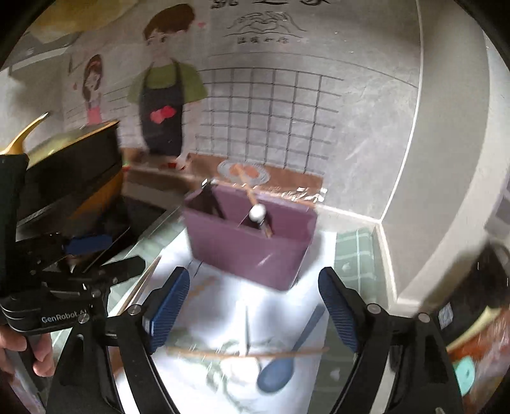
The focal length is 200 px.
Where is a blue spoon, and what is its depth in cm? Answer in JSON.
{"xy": [277, 369], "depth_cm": 18.4}
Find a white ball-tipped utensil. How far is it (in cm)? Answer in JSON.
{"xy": [257, 212], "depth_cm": 27.8}
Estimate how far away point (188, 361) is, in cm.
18.3
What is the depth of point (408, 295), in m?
0.20
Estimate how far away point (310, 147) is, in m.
0.33
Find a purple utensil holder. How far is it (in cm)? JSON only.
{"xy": [249, 252], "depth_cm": 26.1}
